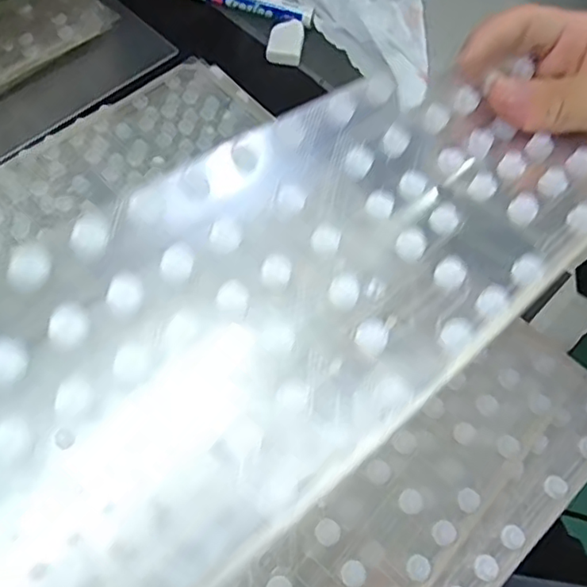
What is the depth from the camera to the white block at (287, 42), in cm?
45.0
